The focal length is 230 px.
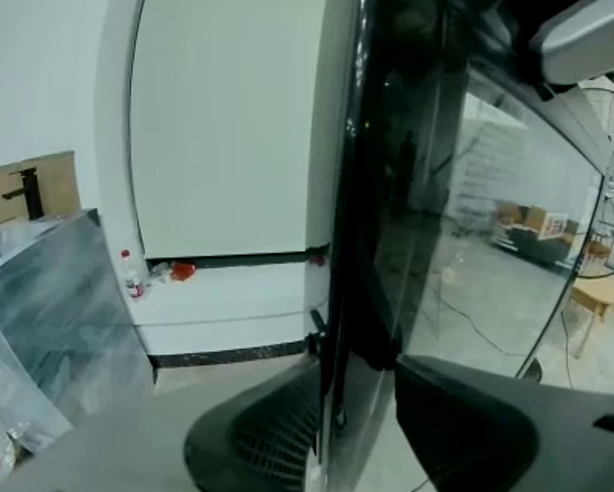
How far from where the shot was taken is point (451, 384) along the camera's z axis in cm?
5.8

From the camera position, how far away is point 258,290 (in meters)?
1.067

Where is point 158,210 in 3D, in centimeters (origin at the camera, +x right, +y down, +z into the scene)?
(-66.0, -15.0, 97.9)

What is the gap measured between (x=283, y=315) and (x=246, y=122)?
0.851 meters

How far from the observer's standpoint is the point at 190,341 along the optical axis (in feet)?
3.407

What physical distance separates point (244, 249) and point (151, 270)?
489 millimetres

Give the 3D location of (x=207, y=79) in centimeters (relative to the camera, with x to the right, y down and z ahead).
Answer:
(-42.5, -65.3, 81.1)

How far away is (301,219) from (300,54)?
2.394ft

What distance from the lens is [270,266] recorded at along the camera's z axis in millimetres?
1248

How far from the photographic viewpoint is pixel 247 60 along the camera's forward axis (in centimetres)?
80.4

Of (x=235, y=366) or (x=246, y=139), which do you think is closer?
(x=246, y=139)

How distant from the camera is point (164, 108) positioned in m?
0.825

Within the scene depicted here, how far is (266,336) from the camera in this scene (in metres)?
1.104

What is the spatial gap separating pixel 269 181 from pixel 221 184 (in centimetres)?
20.4

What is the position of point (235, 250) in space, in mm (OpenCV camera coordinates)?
(-339, 22, 1113)

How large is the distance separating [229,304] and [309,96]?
0.949m

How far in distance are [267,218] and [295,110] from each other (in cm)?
48.8

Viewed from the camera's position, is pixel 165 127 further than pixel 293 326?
No

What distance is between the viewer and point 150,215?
979mm

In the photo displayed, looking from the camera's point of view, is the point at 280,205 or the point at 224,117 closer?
the point at 224,117

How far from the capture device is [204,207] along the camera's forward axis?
3.325 ft
